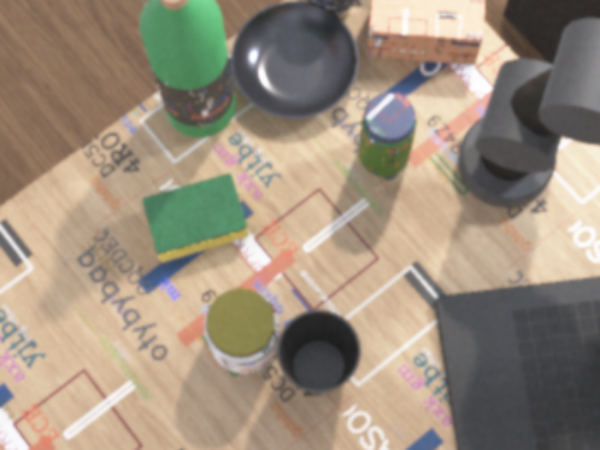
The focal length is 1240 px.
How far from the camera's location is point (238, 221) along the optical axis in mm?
1452

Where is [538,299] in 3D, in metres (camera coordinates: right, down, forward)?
(0.280, 0.087, 1.451)

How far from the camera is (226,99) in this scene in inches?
57.47

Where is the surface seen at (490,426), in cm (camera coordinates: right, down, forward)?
(21.7, 22.9, 141.0)

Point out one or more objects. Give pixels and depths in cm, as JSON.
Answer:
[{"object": "bottle", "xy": [188, 57], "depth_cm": 130.0}, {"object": "cup", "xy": [318, 350], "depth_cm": 144.5}]

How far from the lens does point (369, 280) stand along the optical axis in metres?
1.472

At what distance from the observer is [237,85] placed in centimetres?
151.1

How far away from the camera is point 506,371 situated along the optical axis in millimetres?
1428

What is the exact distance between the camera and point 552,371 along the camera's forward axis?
56.14 inches

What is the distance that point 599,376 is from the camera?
1424mm

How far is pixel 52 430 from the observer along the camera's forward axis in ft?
4.686
